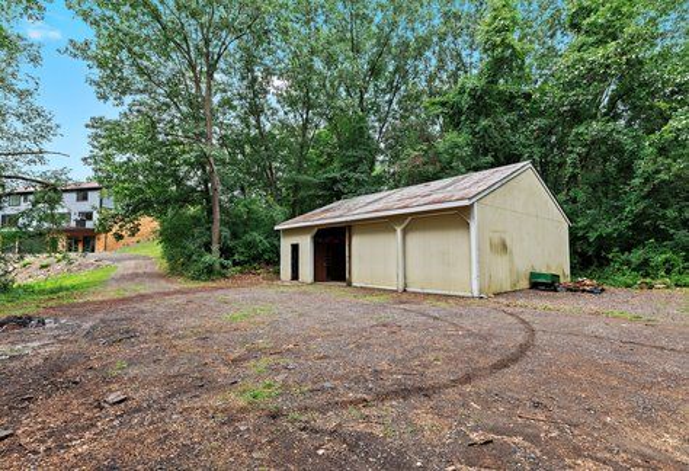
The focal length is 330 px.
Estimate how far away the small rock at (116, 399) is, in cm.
269.5
